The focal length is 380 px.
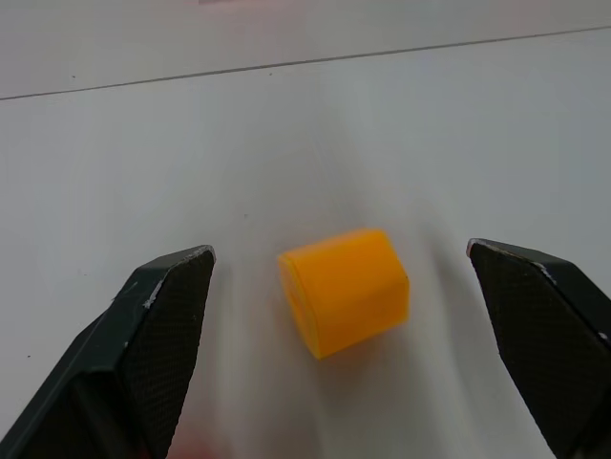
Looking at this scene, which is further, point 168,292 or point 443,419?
point 443,419

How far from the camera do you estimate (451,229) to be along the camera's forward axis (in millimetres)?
139

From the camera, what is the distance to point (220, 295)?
0.122 meters

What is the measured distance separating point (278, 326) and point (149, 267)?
0.177 feet

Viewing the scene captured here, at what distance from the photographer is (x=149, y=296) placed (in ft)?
0.217

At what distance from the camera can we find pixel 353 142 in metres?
0.156

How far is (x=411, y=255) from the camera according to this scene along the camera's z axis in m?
0.132

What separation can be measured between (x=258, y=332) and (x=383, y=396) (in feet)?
0.138

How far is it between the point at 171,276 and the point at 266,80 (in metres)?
0.124

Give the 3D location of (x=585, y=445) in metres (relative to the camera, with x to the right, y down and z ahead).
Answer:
(0.048, 0.037, 0.063)

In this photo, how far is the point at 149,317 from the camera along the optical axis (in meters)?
0.063

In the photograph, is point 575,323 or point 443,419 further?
point 443,419

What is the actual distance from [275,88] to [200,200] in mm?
65

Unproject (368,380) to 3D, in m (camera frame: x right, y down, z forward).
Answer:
(0.019, 0.046, 0.111)

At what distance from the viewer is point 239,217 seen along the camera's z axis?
13.6 cm

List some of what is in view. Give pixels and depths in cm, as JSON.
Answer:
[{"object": "yellow-orange block", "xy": [344, 290], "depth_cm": 9.6}]

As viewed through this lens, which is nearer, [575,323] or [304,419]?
[575,323]

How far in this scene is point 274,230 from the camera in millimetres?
135
